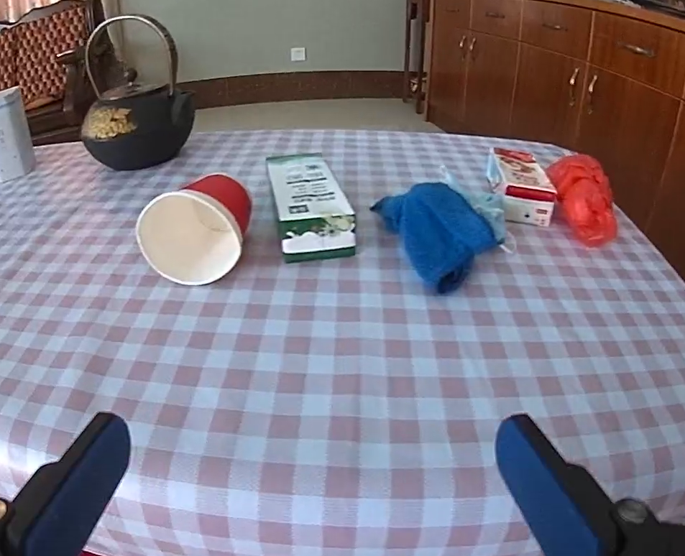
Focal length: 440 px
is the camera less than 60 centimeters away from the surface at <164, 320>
Yep
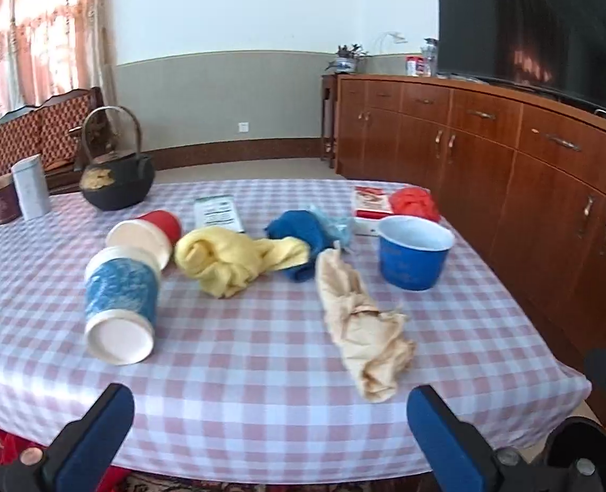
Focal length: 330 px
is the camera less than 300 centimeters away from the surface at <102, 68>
Yep
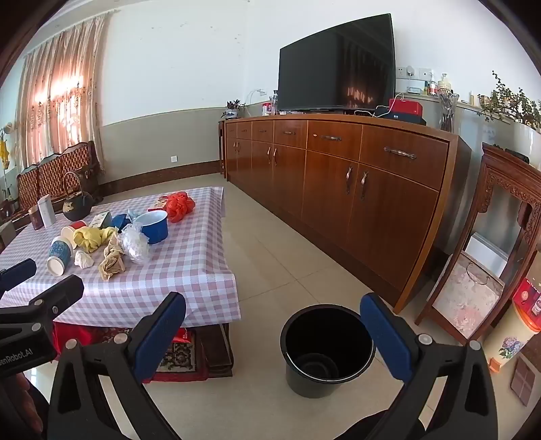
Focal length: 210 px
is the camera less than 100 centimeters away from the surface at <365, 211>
Yep
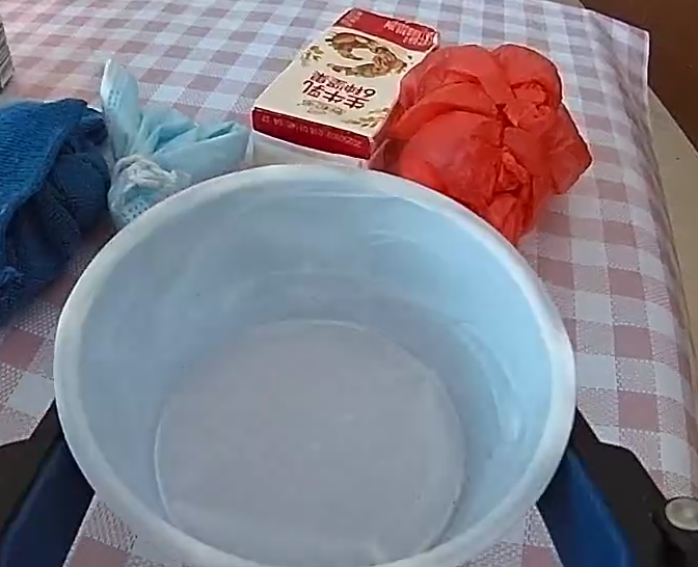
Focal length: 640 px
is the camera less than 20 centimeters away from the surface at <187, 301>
Yep
